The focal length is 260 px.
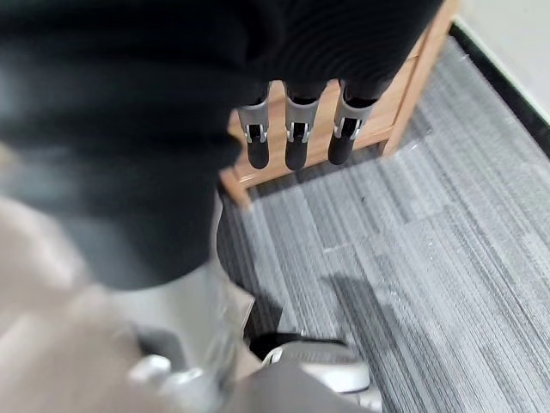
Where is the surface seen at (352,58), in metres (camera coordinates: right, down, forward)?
(0.020, -0.038, 0.062)

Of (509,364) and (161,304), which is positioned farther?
(509,364)

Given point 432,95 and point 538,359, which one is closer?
point 538,359

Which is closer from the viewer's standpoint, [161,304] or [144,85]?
[144,85]

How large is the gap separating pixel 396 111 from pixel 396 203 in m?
0.179

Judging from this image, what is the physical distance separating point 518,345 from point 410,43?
1.871ft

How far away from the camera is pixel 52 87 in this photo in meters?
0.040

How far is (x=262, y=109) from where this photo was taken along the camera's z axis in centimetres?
12.0

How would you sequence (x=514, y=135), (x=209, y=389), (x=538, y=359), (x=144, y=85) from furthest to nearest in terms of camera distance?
(x=514, y=135) > (x=538, y=359) > (x=209, y=389) > (x=144, y=85)

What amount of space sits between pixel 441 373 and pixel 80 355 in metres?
0.519

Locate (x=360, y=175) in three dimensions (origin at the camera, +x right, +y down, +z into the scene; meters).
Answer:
(0.201, -0.091, 0.569)

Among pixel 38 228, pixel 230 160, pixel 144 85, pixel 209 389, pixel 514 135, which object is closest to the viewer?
pixel 144 85

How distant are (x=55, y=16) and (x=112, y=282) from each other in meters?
0.053

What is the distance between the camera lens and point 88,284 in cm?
10.8

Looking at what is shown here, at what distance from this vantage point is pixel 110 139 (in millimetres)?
46

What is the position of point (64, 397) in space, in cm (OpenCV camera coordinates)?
(-6.7, 5.9, 8.3)

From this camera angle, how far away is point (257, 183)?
22.08 inches

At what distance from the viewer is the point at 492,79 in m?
0.570

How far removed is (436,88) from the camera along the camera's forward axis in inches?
24.21

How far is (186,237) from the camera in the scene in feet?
0.204

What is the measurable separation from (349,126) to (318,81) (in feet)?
0.205

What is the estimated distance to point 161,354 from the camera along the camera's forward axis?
8.0cm

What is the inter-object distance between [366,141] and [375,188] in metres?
0.101
